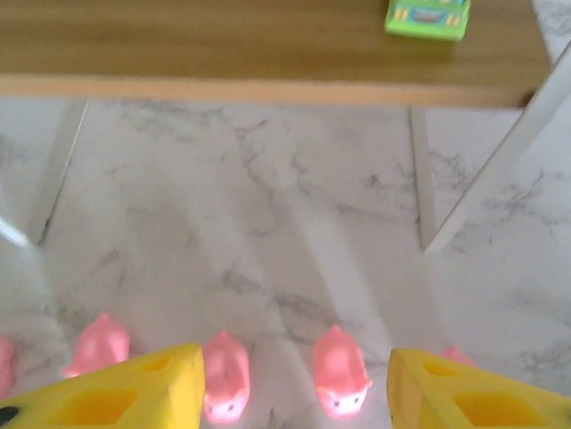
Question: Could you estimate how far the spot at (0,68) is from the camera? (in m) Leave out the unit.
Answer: 0.162

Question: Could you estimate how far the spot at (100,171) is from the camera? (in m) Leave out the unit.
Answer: 0.332

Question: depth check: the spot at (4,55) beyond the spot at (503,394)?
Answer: Yes

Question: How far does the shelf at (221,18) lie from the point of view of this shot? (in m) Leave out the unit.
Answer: 0.171

